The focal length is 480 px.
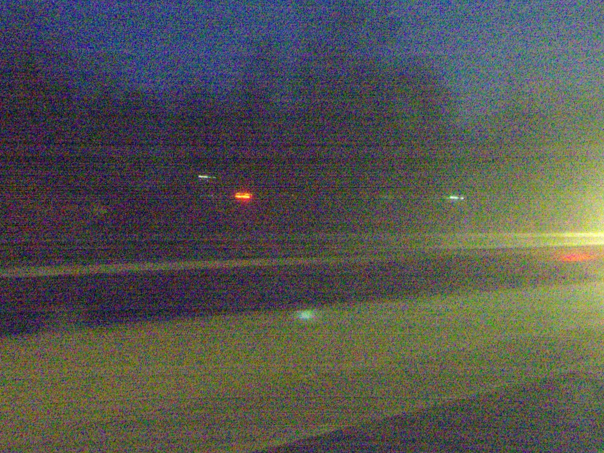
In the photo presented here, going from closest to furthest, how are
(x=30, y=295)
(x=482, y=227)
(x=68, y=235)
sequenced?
(x=30, y=295) → (x=68, y=235) → (x=482, y=227)

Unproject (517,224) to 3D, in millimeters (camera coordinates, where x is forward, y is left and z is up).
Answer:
(39461, -17937, 218)

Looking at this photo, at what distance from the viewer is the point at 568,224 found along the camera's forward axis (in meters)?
42.9

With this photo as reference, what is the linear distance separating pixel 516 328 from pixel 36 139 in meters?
30.4

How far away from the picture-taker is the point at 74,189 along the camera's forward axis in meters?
30.4

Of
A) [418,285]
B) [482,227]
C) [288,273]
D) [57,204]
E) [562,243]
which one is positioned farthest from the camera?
[482,227]

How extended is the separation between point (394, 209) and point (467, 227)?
622 cm

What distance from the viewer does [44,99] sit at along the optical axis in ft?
94.1

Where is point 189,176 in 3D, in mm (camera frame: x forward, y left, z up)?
(32758, 7604, 3252)

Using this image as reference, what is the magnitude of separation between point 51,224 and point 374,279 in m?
21.2

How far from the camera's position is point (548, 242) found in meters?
7.75

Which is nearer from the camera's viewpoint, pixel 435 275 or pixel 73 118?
pixel 435 275

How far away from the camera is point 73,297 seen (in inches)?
168

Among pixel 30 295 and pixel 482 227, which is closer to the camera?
pixel 30 295

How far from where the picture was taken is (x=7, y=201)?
29.3 meters

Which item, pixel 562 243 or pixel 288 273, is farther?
pixel 562 243

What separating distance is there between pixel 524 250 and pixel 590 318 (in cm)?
243

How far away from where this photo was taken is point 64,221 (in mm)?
23679

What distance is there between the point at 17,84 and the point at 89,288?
30.0 m

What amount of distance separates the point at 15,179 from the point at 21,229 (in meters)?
13.1

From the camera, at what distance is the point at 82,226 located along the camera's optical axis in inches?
935

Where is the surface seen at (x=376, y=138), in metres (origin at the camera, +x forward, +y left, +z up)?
(36.21, -5.69, 6.43)

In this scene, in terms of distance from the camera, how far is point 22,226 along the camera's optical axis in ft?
72.4
